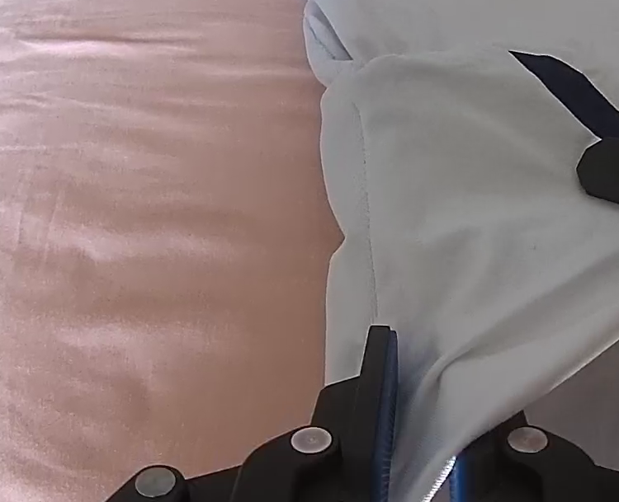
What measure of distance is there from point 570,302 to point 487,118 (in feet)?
0.227

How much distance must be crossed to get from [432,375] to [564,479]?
0.049 m

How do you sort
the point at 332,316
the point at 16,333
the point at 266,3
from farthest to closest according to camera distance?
1. the point at 266,3
2. the point at 16,333
3. the point at 332,316

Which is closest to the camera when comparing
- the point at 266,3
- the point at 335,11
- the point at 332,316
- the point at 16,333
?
the point at 332,316

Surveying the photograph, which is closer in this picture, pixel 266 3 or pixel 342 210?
pixel 342 210

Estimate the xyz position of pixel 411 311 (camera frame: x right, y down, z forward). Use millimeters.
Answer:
(25, 15, 126)

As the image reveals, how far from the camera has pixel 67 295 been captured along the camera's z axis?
178mm

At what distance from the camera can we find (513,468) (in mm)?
72

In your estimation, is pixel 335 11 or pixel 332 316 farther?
pixel 335 11

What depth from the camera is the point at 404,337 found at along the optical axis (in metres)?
0.123

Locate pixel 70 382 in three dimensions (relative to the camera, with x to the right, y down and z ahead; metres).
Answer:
(-0.085, 0.046, 0.159)

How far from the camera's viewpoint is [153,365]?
15.9cm

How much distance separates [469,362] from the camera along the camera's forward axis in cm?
11.1

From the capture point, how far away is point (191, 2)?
10.85 inches

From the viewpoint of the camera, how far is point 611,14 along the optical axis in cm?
21.1

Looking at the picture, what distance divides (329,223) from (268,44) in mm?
117

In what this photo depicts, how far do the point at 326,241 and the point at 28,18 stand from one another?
0.300 meters

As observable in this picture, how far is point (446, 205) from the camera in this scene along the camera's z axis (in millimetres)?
141

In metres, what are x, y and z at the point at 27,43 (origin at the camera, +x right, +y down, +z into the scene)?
(-0.196, -0.130, 0.283)

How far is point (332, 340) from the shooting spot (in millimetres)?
138

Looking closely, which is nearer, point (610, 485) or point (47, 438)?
point (610, 485)

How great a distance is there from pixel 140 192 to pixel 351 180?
0.093 meters

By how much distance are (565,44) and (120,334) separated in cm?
22.5
